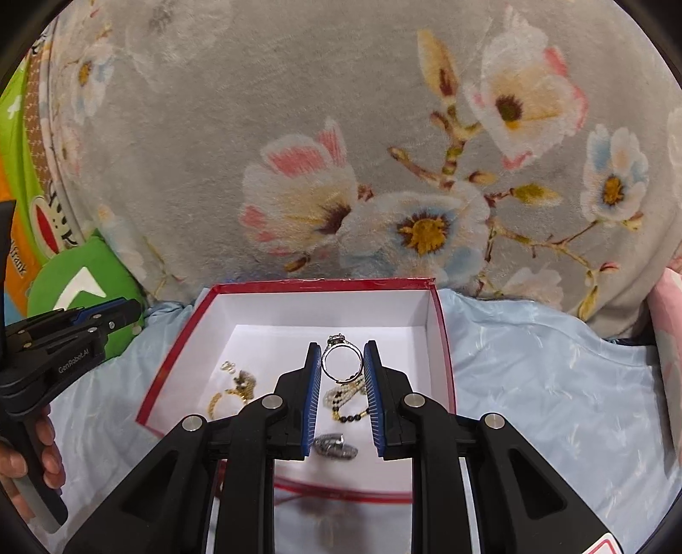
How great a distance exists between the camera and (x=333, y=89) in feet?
0.726

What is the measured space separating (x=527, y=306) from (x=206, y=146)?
1.781ft

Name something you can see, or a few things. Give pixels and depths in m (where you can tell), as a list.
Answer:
- silver ring (341, 362)
- pale blue sheet (554, 375): 0.266 m
- grey floral blanket (341, 128): 0.254 m

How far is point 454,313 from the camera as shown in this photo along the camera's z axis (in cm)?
36.2

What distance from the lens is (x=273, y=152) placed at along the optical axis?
0.923ft

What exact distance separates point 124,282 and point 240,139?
1.437 feet

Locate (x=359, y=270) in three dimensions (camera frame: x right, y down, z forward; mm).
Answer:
(27, -25, 409)

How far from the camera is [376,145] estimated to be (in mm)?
265

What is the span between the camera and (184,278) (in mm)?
452

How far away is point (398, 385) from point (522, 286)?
0.389 m

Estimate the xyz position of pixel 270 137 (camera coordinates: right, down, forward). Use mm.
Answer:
(-85, -175, 266)

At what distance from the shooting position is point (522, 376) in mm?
277

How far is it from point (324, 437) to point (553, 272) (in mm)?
411

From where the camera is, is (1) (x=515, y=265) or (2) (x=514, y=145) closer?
(2) (x=514, y=145)

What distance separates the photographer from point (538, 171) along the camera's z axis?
23.7 centimetres

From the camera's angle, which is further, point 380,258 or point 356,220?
point 380,258

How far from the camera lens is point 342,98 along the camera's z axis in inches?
9.00
